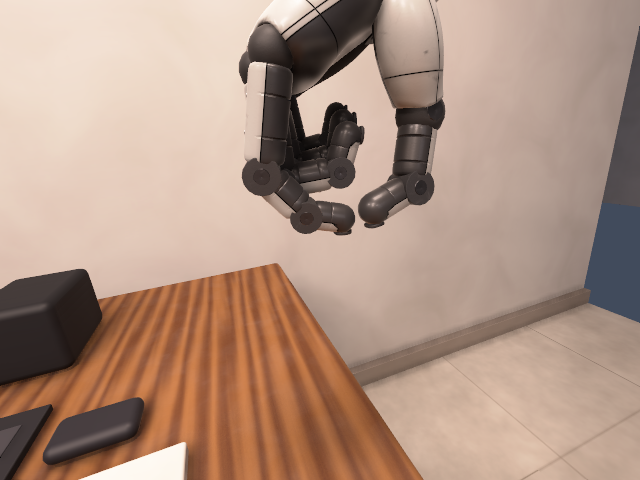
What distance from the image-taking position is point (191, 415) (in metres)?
0.402

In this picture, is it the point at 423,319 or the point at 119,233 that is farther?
the point at 423,319

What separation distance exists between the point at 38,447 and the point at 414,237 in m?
1.246

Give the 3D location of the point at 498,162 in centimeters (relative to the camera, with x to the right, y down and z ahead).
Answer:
(82.5, -35.8, 136.9)

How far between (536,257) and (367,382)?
116.4 cm

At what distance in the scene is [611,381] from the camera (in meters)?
1.301

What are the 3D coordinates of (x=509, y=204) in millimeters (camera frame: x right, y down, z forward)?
(937, -176, 1465)

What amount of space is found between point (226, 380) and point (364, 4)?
48.6cm

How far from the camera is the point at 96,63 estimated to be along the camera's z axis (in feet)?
2.584

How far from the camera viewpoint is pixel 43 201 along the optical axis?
82.4cm

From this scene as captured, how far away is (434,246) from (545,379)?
77.7 centimetres

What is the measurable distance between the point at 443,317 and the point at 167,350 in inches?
52.84

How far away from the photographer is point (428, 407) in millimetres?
1248

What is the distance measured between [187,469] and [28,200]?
890 millimetres

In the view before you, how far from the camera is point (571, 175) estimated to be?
61.83 inches

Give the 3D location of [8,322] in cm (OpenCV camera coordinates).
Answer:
(-48.3, 12.8, 45.9)

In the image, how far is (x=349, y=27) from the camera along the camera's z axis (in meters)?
0.156

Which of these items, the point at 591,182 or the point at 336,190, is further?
the point at 591,182

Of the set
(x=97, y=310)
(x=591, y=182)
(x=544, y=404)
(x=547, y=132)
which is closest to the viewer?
(x=97, y=310)

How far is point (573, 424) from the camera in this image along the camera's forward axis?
112.8 cm

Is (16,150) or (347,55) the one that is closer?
(347,55)

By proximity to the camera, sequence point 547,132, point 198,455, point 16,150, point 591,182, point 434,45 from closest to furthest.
point 434,45 < point 198,455 < point 16,150 < point 547,132 < point 591,182

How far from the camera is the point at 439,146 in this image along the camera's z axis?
1.233 m
